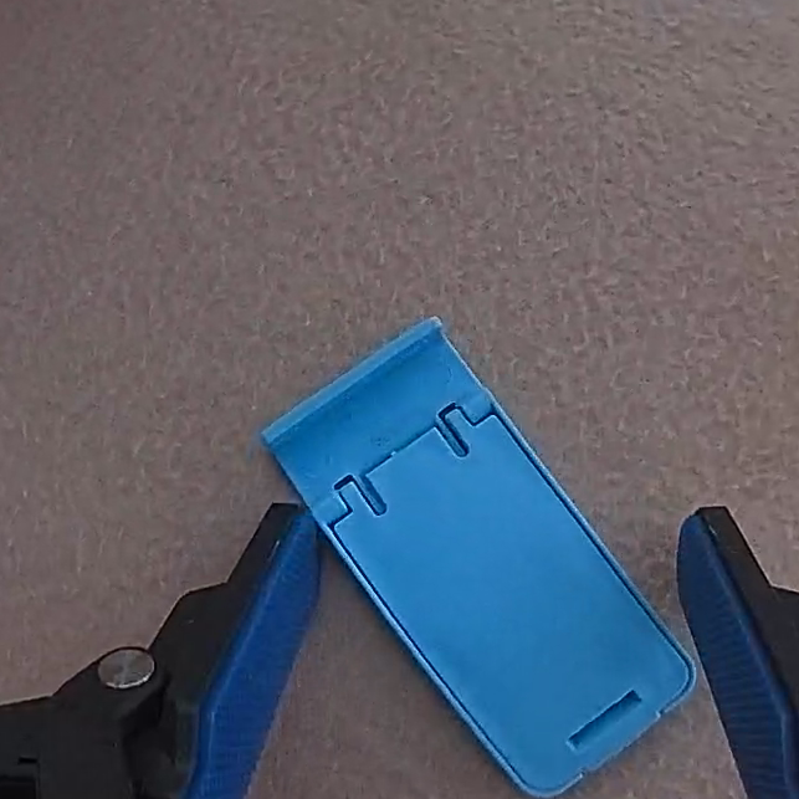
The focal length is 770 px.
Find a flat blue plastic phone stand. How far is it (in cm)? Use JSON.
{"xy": [479, 564], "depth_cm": 11.9}
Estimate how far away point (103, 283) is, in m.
0.132
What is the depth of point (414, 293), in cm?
13.6
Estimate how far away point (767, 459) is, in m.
0.131
